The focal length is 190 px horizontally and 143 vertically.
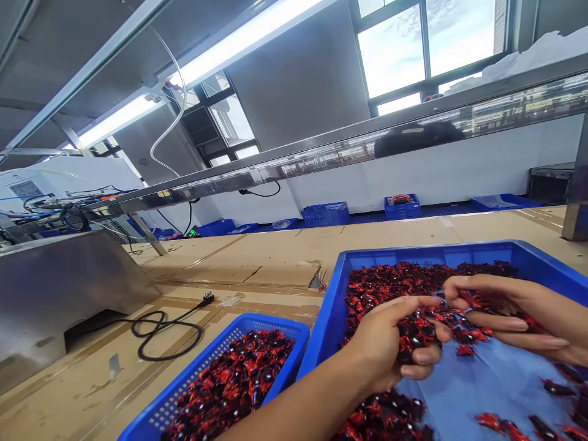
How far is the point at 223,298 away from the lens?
2.301ft

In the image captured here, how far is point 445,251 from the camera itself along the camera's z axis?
18.07 inches

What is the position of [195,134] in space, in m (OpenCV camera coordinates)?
(-1.655, -1.915, 3.402)

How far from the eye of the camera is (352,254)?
56.2 centimetres

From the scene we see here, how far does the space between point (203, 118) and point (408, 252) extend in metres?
3.66

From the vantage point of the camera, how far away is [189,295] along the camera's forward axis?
0.79 m

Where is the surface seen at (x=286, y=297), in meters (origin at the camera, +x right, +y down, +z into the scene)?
(-0.021, 0.323, 0.602)

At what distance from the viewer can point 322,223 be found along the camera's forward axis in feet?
9.25

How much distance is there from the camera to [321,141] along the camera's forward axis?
24.9 cm

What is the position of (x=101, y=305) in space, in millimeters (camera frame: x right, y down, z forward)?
(-725, 428, 778)

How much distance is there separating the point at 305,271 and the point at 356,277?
249 millimetres

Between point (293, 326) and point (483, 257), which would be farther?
point (483, 257)

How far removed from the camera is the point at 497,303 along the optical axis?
193 mm

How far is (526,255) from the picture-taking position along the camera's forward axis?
368mm

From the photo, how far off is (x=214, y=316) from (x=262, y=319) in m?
0.26

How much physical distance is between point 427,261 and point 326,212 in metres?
2.34

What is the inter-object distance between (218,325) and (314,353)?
0.39 meters

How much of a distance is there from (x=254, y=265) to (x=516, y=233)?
1061 millimetres

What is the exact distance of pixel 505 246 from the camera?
1.351ft
